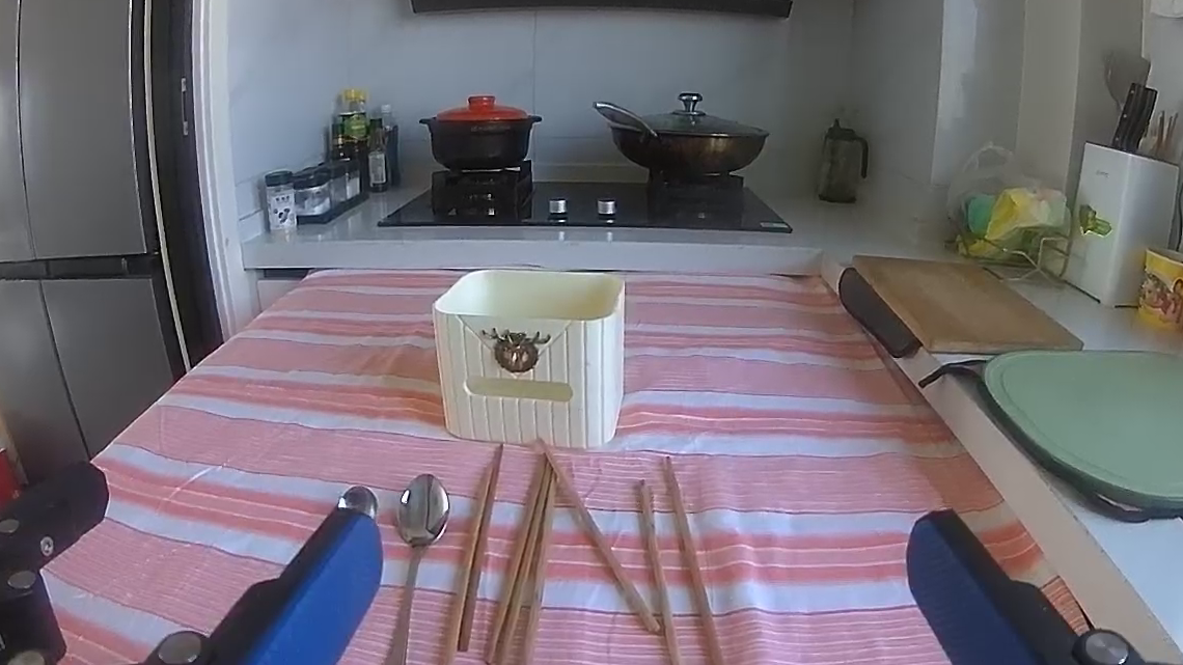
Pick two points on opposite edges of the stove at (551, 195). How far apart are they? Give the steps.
Real size ≈ 70.5 cm
Endpoints: (423, 194), (761, 199)
Apparent size = √((761 − 423)² + (199 − 194)²) = 338 px
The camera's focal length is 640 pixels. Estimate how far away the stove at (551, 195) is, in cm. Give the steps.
Depth = focal length × real size ÷ apparent size = 640 × 70.5 ÷ 338 = 133.5 cm
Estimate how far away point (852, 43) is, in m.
1.410
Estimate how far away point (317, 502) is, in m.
0.459
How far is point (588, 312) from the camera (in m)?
0.634
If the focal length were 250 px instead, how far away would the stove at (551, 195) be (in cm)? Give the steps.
Depth = focal length × real size ÷ apparent size = 250 × 70.5 ÷ 338 = 52.1 cm
